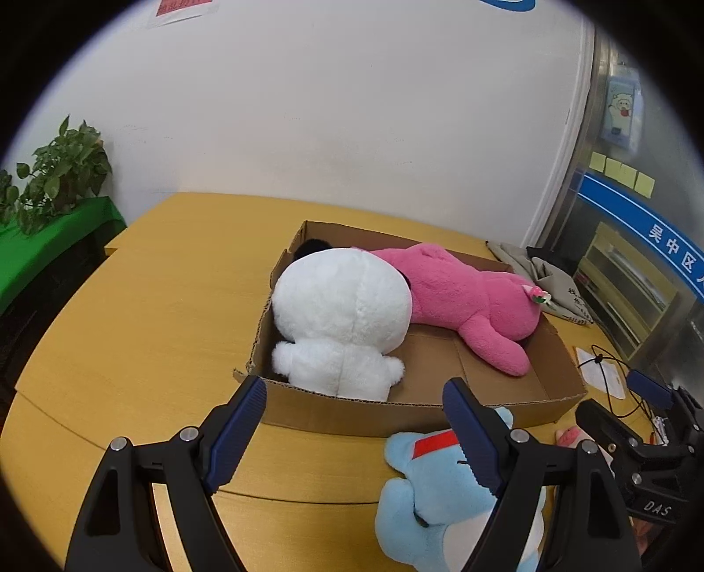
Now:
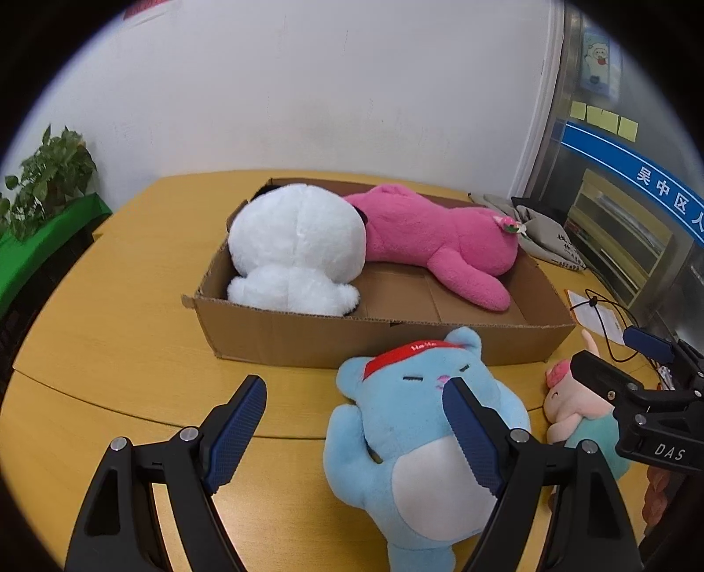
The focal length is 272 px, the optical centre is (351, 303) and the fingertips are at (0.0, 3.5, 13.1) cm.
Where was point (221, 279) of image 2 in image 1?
[266, 341]
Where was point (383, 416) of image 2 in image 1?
[436, 492]
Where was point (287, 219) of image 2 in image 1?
[348, 295]
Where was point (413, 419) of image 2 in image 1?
[463, 495]
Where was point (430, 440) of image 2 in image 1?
[477, 513]
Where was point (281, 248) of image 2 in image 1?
[339, 325]
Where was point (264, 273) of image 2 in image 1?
[318, 347]
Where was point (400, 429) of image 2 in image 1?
[451, 503]
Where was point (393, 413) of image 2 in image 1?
[446, 490]
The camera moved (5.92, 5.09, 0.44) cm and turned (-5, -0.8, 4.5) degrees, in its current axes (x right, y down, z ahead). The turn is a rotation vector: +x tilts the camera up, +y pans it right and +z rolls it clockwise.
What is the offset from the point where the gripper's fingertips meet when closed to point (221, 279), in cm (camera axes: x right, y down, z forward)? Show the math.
In image 1: (266, 341)
Lens distortion: too large to triangulate
Depth ~ 27.1 cm
Right of the camera ~ -14.1 cm
Down from the camera ~ -2.6 cm
Offset = (right, down, depth) - fingertips = (-14.1, -2.6, 27.1) - (0.0, 3.5, 13.1) = (-14.1, -6.1, 14.0) cm
If I closed now, would that point be between the fingertips? no
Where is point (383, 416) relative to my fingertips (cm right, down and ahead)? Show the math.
In image 1: (436, 492)
Lens distortion: too large to triangulate
Depth ~ 17.2 cm
Right of the camera ~ 2.1 cm
Down from the camera ~ 7.7 cm
Offset = (right, down, depth) - fingertips = (2.1, 7.7, 17.2) - (0.0, 3.5, 13.1) = (2.1, 4.2, 4.1) cm
If I closed now, would that point be between the fingertips? no
